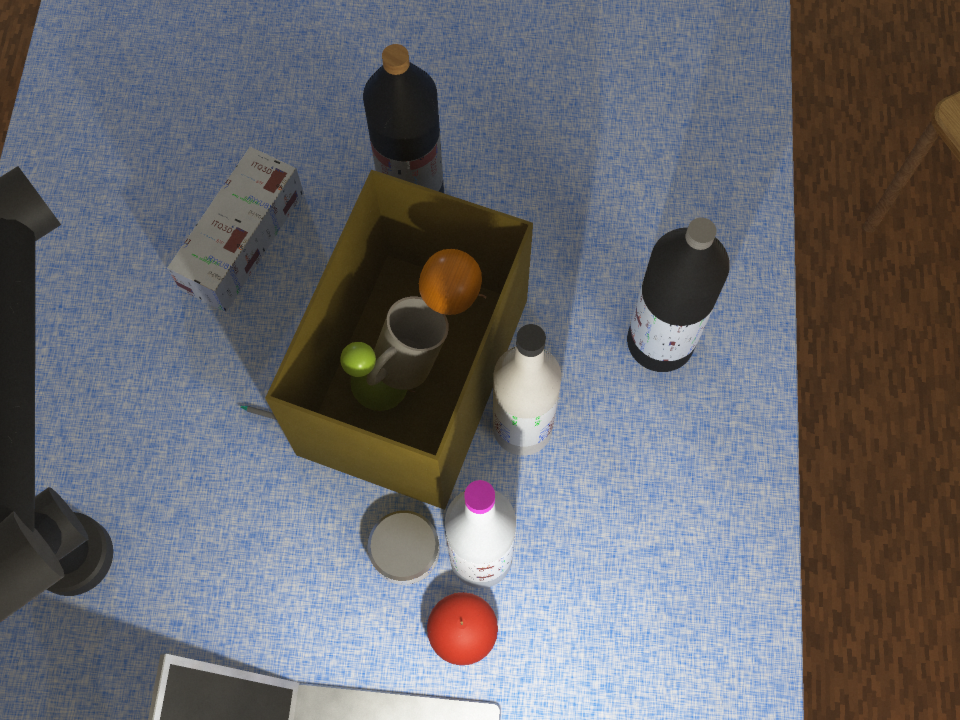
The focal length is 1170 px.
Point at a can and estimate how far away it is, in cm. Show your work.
Position in the image: (403, 547)
Endpoints: (404, 510), (404, 584)
Size in the image = 584 - 510 = 74 px
Physical size ≈ 8.8 cm
Distance from the camera = focal length · physical size / size in the image = 1170 · 8.8 / 74 = 139.1 cm
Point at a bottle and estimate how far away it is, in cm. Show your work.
Position in the image: (480, 535)
Endpoints: (446, 534), (514, 534)
Size in the image = 514 - 446 = 68 px
Physical size ≈ 7.2 cm
Distance from the camera = focal length · physical size / size in the image = 1170 · 7.2 / 68 = 123.9 cm
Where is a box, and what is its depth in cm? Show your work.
Position in the image: (236, 229)
Endpoints: (193, 295), (280, 161)
Size in the image = √((280 - 193)² + (295 - 161)²) = 160 px
Physical size ≈ 20.9 cm
Distance from the camera = focal length · physical size / size in the image = 1170 · 20.9 / 160 = 152.8 cm
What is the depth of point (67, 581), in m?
1.375
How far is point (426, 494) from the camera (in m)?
1.398
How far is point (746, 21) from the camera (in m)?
1.694
